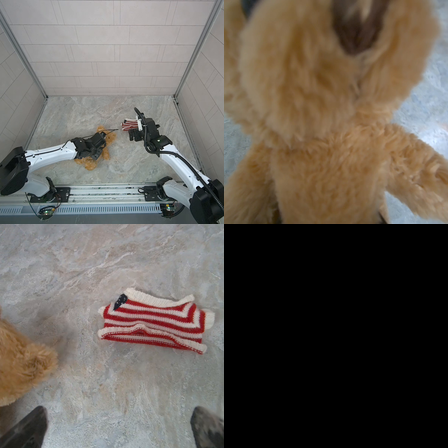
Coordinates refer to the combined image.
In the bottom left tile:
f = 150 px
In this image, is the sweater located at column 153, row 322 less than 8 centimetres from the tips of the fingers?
nope
